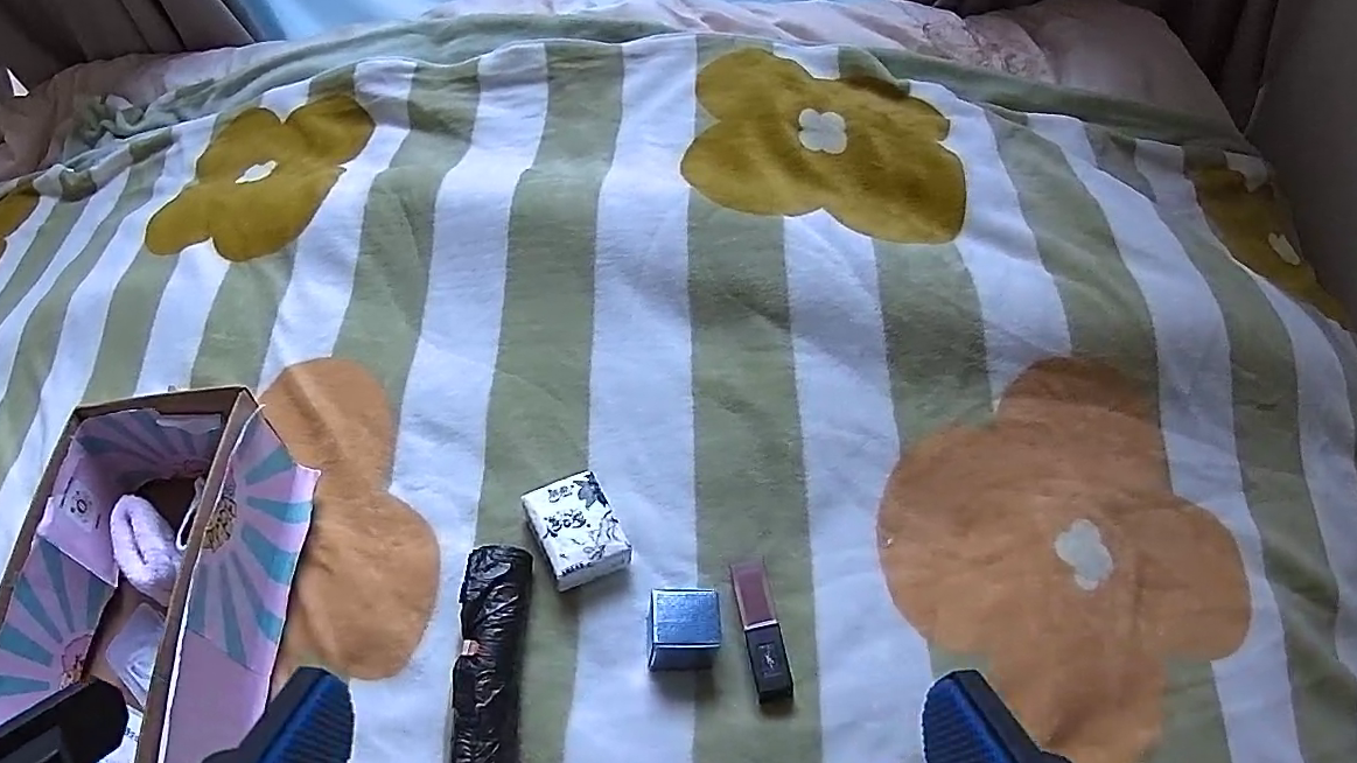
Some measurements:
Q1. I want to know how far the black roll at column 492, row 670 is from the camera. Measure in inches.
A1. That's 14.8in.

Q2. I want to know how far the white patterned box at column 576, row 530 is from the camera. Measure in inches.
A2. That's 16.1in.

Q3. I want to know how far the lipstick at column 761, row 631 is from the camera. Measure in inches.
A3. That's 15.0in.

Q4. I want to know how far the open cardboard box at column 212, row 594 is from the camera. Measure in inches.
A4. That's 13.4in.

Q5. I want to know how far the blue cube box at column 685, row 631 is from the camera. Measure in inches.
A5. That's 14.6in.

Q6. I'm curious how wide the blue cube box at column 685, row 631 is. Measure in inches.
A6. 1.5in wide.

